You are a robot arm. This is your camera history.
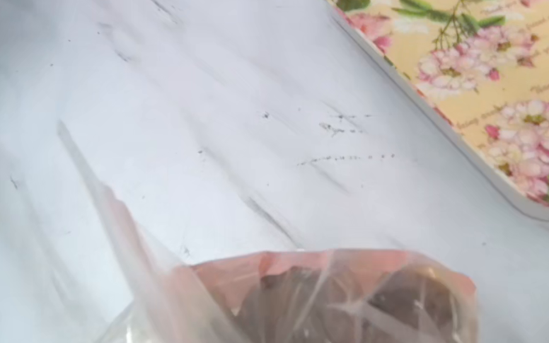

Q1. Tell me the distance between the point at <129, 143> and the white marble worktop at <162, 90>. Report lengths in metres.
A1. 0.040 m

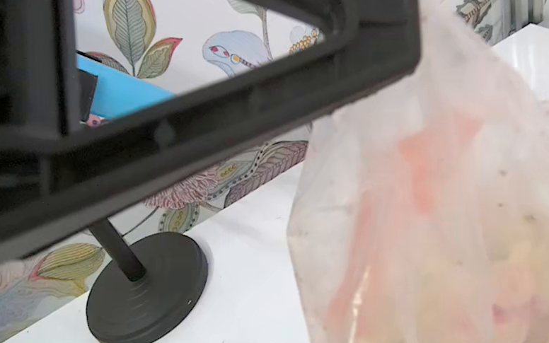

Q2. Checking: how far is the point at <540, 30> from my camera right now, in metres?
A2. 0.516 m

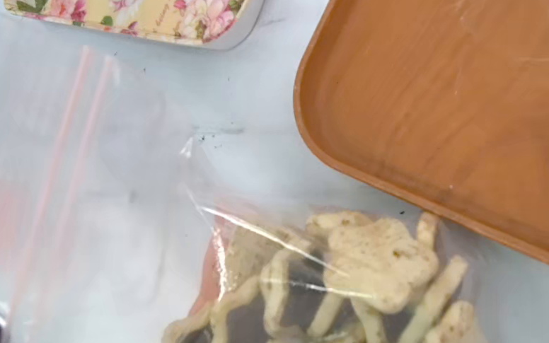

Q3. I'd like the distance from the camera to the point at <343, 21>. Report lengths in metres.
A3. 0.200 m

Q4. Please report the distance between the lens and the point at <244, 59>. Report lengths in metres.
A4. 0.229 m

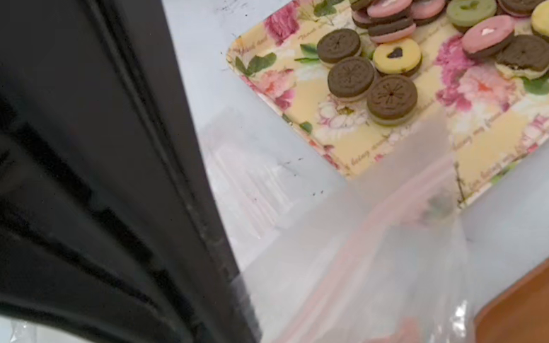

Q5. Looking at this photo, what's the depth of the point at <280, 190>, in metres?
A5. 0.281 m

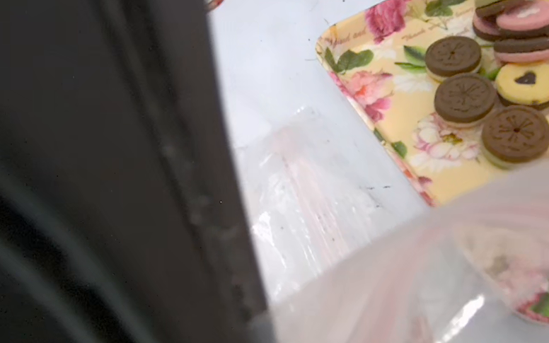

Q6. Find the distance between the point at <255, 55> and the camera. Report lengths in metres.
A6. 0.332 m

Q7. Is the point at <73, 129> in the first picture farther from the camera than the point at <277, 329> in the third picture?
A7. yes

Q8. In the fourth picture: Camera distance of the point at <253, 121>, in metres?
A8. 0.325 m

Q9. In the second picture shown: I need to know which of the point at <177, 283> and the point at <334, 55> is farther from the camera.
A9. the point at <177, 283>

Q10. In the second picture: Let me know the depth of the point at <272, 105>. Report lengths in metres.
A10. 0.077 m

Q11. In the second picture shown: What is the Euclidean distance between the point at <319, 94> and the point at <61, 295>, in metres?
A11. 0.514 m

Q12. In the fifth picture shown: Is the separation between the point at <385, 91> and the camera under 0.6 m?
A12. yes

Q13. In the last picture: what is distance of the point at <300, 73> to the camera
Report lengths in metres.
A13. 0.308 m

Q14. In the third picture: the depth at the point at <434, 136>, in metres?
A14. 0.166 m

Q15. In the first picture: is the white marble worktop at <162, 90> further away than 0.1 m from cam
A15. yes

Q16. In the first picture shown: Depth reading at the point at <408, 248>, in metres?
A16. 0.194 m

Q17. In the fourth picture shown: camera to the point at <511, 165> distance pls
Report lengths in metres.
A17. 0.225 m

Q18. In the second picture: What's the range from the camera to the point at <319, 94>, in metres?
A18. 0.078 m

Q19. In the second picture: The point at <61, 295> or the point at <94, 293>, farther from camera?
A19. the point at <61, 295>

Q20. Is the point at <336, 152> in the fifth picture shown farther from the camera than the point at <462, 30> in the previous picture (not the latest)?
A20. no

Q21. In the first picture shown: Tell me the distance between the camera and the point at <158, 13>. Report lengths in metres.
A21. 0.333 m

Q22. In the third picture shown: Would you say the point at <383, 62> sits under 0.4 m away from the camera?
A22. yes

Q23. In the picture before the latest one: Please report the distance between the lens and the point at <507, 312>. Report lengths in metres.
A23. 0.195 m

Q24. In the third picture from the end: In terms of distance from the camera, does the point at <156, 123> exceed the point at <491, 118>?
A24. yes

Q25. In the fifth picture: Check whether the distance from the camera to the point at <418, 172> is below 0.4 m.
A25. yes

